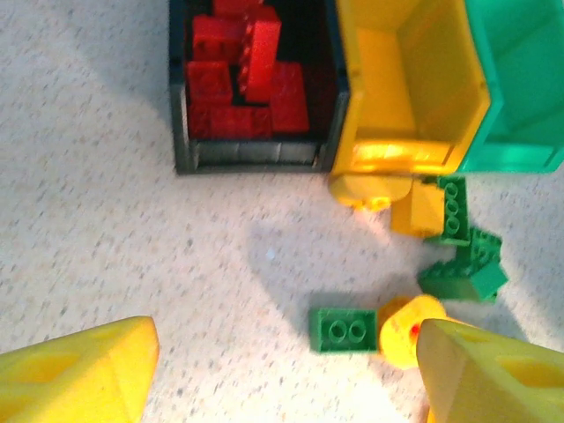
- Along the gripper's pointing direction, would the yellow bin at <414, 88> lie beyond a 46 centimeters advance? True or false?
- false
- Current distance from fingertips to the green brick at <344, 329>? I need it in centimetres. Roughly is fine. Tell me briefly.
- 18 centimeters in a straight line.
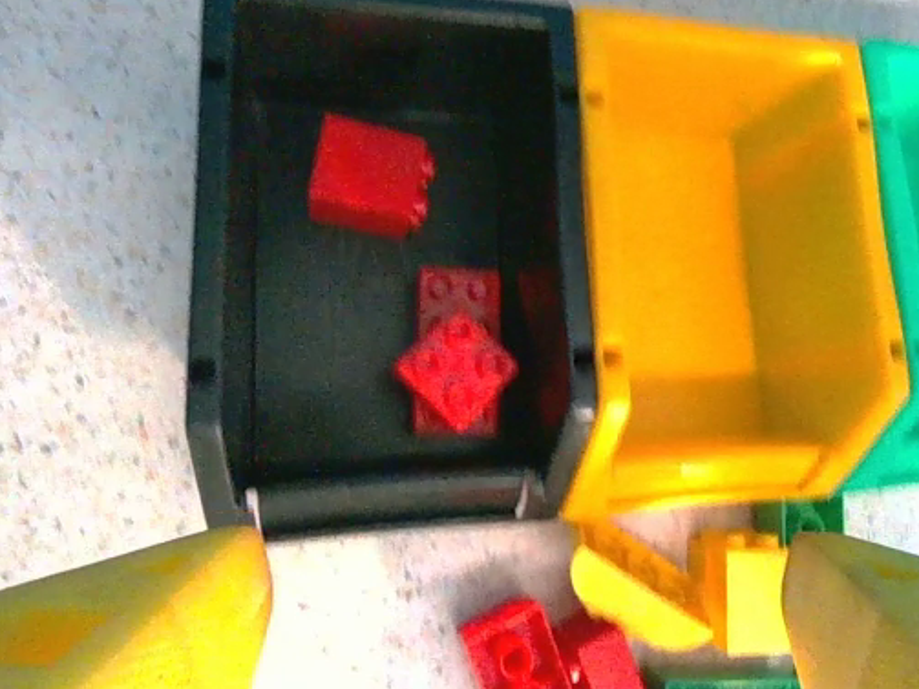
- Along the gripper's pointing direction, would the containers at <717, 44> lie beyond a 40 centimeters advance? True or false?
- false
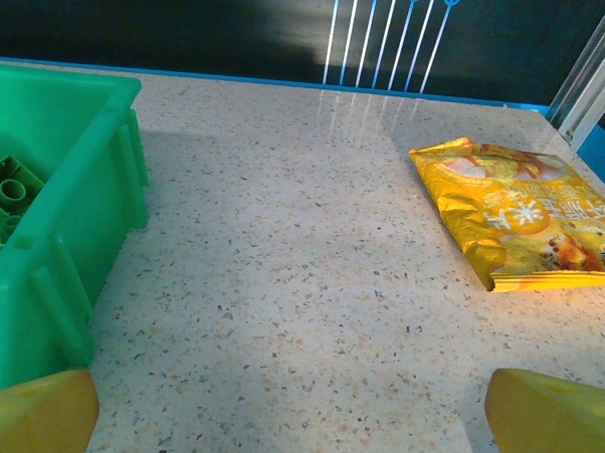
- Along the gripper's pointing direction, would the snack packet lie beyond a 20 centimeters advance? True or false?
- false
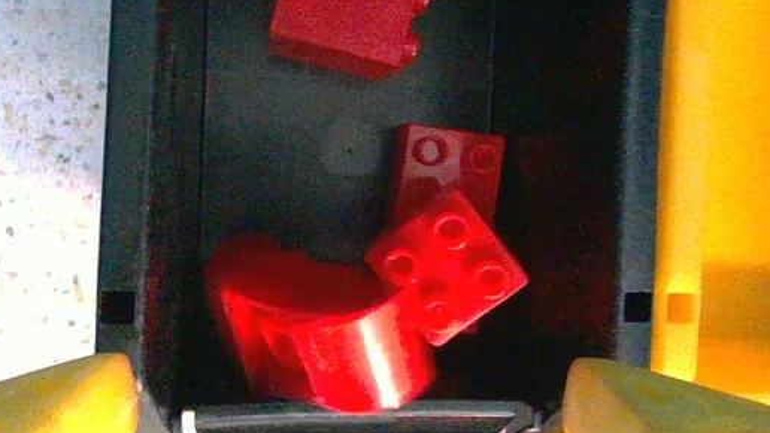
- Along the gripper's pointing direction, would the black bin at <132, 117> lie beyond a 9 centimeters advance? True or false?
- false
